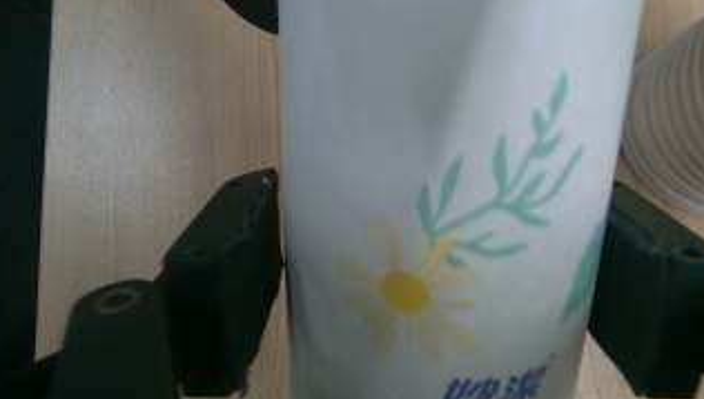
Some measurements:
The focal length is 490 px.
> depth from camera for point column 306, row 27
A rough figure will do. Reply in plain English.
The estimated depth of point column 306, row 27 from the camera is 0.06 meters.
> 0.1 meters — is point column 210, row 79 closer than that to the camera? Yes or no?
No.
> Let me know the depth of point column 393, row 241. A rough figure will do. Reply in plain English.
The camera sees point column 393, row 241 at a depth of 0.06 meters.
> How far would I have to move to get from point column 386, row 250 to point column 700, row 132 in a straight line? A rough figure will do. Reply in plain English.
The 3D distance between point column 386, row 250 and point column 700, row 132 comes to 0.14 meters.
> Along the viewing direction, how far away is point column 337, row 208? A rough figure will do. Reply in plain English.
From the lens, point column 337, row 208 is about 0.06 meters away.
> Please report the distance between the lens and point column 466, row 344. A rough figure will do. Reply in plain English.
Along the camera's viewing axis, point column 466, row 344 is 0.06 meters out.
> quick q: point column 386, row 250 under 0.028 meters from the cam? Yes or no?
No.
